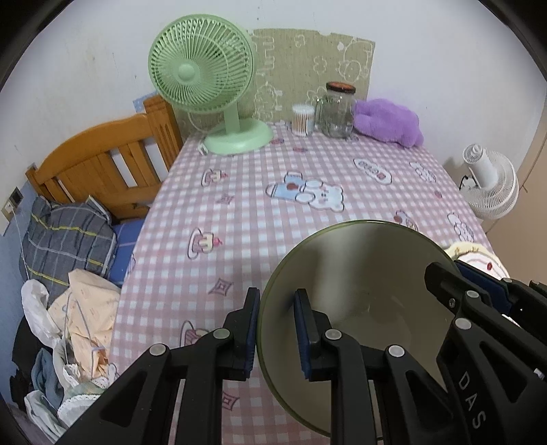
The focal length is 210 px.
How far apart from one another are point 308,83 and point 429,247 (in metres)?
0.539

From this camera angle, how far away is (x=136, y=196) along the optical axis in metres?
0.701

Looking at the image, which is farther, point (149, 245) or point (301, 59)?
point (301, 59)

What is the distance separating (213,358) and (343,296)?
11.3 cm

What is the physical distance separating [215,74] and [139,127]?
0.382 m

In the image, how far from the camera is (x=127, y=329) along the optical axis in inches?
8.56

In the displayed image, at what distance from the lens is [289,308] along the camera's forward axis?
123mm

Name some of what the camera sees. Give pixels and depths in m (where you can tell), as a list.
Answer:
- wooden bed [103, 164]: 0.546 m
- cotton swab box [303, 120]: 0.443 m
- olive-green bowl [362, 270]: 0.144 m
- green fan [205, 86]: 0.273 m
- purple plush [386, 122]: 0.437 m
- glass jar [337, 110]

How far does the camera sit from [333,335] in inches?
2.97

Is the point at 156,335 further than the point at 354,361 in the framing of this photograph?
Yes

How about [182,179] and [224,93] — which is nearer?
[224,93]

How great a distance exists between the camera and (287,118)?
1.758 ft

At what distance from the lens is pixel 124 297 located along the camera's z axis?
24.5cm

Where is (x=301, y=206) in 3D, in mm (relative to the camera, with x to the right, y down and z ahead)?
(41, -53, 339)

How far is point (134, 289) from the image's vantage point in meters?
0.253

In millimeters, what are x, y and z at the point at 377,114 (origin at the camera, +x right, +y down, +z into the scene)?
(272, -335, 443)

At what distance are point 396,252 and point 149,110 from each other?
2.109 feet

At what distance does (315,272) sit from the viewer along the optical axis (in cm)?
13.8
